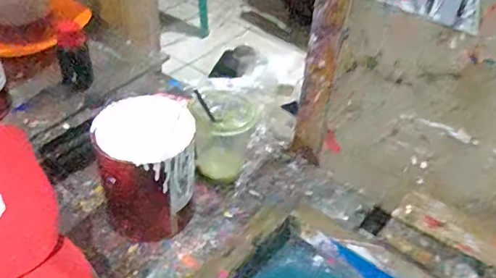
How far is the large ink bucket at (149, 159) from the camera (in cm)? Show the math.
Edges: (143, 95), (143, 242)
Real span ≈ 16.9 cm
Span in pixels = 242 − 95 = 147 px
Focal length ≈ 500 px
Depth = focal length × real span / span in pixels = 500 × 16.9 / 147 = 57.5 cm
